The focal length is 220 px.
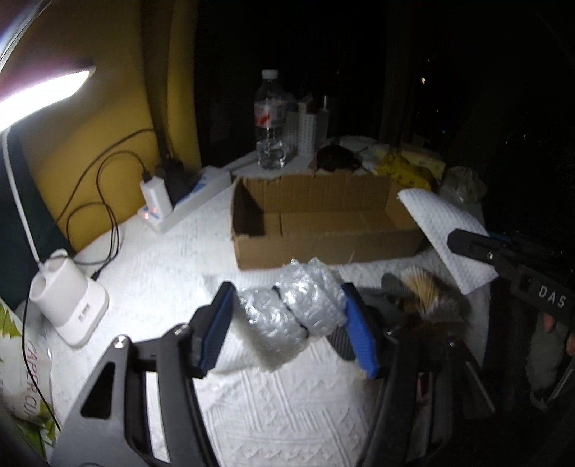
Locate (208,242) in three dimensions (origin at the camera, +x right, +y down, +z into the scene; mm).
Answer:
(-115, 16, 317)

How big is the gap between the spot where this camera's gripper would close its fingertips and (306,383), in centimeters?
12.5

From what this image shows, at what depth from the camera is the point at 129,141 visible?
25.5 cm

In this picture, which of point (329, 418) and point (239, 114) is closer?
point (329, 418)

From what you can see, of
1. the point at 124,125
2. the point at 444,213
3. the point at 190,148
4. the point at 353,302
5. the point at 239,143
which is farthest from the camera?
the point at 239,143

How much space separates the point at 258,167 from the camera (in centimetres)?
50.2

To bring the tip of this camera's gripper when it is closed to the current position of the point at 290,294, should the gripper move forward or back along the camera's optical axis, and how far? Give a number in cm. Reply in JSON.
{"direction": "back", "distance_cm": 2.3}

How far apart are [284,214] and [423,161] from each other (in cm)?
38.3

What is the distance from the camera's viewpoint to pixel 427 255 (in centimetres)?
30.6

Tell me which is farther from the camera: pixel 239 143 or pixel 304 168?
pixel 239 143

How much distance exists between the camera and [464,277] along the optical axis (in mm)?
122

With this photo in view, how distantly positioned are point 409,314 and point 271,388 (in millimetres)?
157

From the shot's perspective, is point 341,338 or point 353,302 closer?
point 353,302

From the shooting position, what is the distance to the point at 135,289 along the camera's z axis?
24.3 cm

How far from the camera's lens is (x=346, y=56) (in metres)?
0.698

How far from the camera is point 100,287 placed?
0.224m

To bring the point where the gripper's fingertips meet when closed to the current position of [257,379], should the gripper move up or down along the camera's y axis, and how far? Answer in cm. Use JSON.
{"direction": "down", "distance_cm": 11.0}

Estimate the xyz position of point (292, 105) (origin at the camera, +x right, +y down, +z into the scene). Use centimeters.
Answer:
(1.6, -30.9, 47.7)

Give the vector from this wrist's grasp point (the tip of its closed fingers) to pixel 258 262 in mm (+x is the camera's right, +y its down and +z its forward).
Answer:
(-33, 2, 136)

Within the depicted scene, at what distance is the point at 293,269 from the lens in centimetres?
12.3

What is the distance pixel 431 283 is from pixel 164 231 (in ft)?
1.285

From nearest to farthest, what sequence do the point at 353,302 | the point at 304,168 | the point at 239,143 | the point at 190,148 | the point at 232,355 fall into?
the point at 353,302 → the point at 232,355 → the point at 190,148 → the point at 304,168 → the point at 239,143

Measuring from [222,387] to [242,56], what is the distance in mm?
647

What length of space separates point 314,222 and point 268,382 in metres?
0.246

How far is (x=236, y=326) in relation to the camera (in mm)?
108

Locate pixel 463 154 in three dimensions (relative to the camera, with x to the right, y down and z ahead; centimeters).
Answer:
(168.0, -73.3, 149.3)

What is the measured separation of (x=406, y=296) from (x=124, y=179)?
17.28 inches
